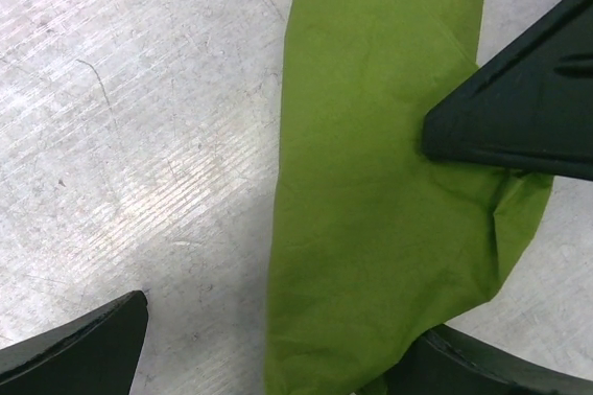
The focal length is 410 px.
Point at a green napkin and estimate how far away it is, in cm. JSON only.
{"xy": [393, 240], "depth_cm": 12.1}
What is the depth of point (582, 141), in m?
0.092
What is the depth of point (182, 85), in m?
0.146
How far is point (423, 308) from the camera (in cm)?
11.5
